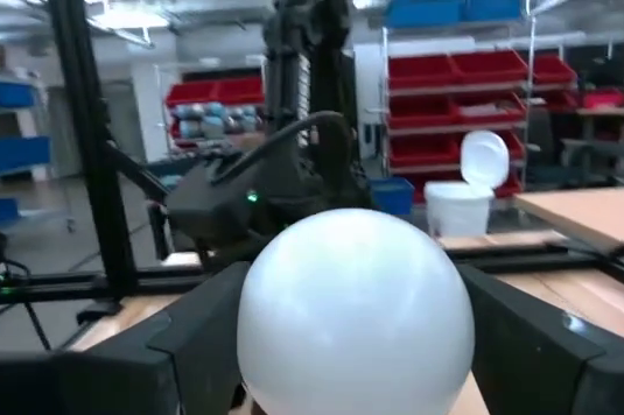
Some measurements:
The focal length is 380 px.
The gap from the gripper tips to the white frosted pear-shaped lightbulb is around 3 centimetres.
